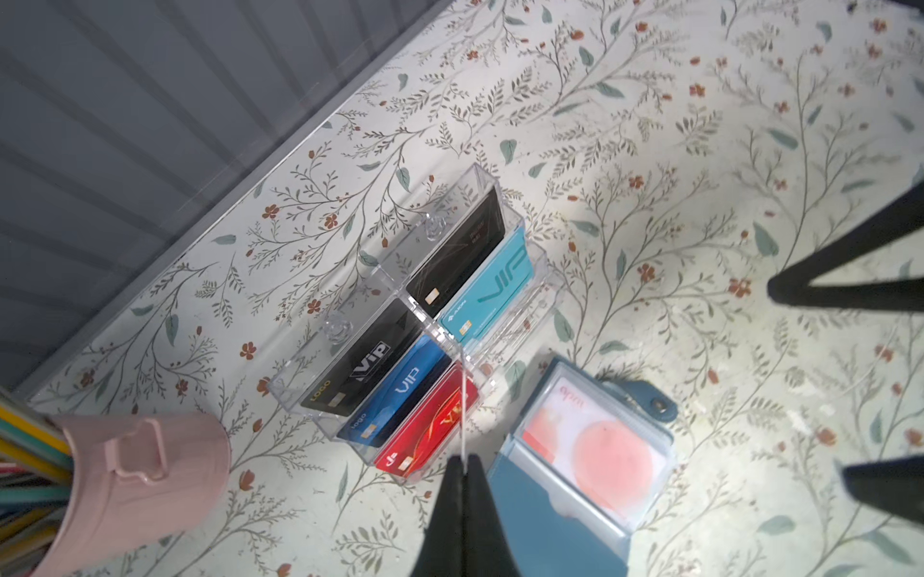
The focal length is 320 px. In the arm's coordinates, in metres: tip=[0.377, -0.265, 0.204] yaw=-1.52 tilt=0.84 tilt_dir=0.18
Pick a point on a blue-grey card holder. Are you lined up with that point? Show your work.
Blue-grey card holder: at (540, 510)
Where the gripper would land, going straight down: (491, 441)
Offset right in the picture ≈ 0.033 m
Offset up in the picture ≈ -0.038 m
Picture right, in the arm's axes = (cos(yaw), sin(yaw)) = (cos(-1.52), sin(-1.52)) = (0.051, -0.999)
Picture up, in the arm's axes = (-sin(yaw), cos(yaw)) = (0.999, 0.051)
Move = offset right * picture right + offset up * picture up = 0.033 * (0.051, -0.999) + (-0.038) * (0.999, 0.051) = (-0.036, -0.035) m
New position = tip + move = (0.377, -0.265) + (-0.036, -0.035) = (0.341, -0.300) m
Length of the move = sqrt((-0.036)^2 + (-0.035)^2) = 0.050 m
Lined up (within 0.02 m)? 0.050 >= 0.02, so no
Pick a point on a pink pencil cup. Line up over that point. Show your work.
Pink pencil cup: at (135, 480)
Where the gripper would land, going straight down: (491, 441)
Offset right in the picture ≈ -0.230 m
Offset up in the picture ≈ -0.017 m
Picture right, in the arm's axes = (cos(yaw), sin(yaw)) = (cos(-1.52), sin(-1.52)) = (0.051, -0.999)
Picture up, in the arm's axes = (-sin(yaw), cos(yaw)) = (0.999, 0.051)
Move = offset right * picture right + offset up * picture up = -0.230 * (0.051, -0.999) + (-0.017) * (0.999, 0.051) = (-0.029, 0.229) m
New position = tip + move = (0.377, -0.265) + (-0.029, 0.229) = (0.348, -0.036) m
Length of the move = sqrt((-0.029)^2 + 0.229^2) = 0.231 m
Lined up to begin with (within 0.02 m)? 0.231 >= 0.02, so no
